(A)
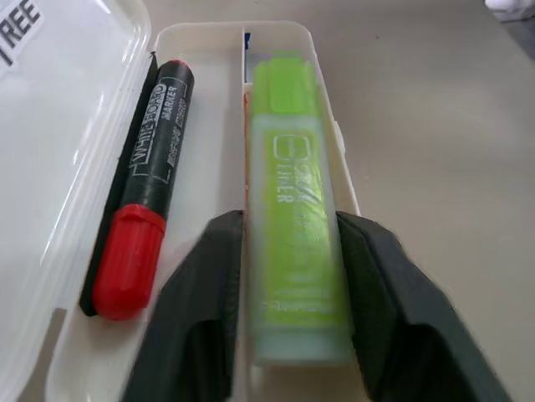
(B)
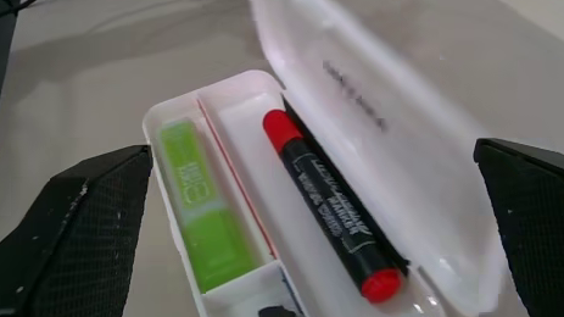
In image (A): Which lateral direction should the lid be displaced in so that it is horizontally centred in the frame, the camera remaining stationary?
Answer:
Right.
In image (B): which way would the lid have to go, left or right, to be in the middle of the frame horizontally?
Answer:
Left.
